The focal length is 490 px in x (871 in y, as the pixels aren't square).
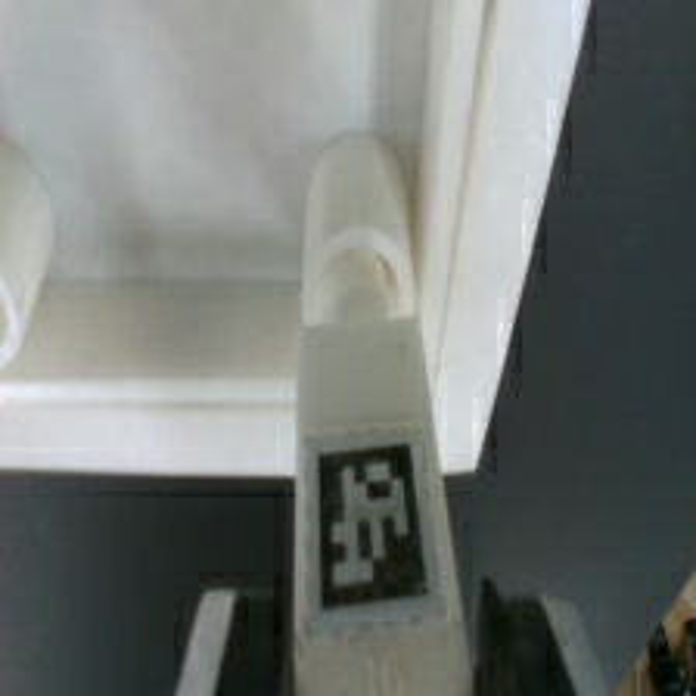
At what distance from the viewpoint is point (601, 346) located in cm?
19.6

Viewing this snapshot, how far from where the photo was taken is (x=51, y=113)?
0.147 meters

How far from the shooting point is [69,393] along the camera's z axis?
15.7cm

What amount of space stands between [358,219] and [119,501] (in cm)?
15.9

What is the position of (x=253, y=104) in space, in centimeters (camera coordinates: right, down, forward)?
(-3.0, -4.0, 14.8)

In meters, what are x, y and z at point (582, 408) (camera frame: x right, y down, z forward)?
(0.099, 0.016, 0.212)

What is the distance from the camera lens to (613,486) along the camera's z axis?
0.236m

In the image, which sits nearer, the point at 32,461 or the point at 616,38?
the point at 616,38

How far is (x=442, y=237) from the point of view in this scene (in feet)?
0.449

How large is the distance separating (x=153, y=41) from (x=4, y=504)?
0.166m

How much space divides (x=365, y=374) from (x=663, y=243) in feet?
0.459

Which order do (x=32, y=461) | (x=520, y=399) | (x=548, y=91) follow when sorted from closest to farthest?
(x=548, y=91)
(x=32, y=461)
(x=520, y=399)

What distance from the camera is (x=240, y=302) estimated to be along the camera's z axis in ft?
0.560

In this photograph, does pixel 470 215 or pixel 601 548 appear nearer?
pixel 470 215

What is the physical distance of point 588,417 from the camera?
215mm

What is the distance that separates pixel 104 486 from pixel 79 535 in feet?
0.100

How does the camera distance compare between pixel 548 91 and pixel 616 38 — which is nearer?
pixel 548 91

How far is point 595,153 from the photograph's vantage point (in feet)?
0.523

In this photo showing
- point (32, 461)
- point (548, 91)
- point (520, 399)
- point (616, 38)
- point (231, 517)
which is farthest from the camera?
point (231, 517)

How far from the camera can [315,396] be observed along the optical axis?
8.8cm

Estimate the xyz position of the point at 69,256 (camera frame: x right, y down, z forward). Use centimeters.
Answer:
(-9.5, -1.6, 16.6)

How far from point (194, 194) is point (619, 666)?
311 mm

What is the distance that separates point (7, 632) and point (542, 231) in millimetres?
310
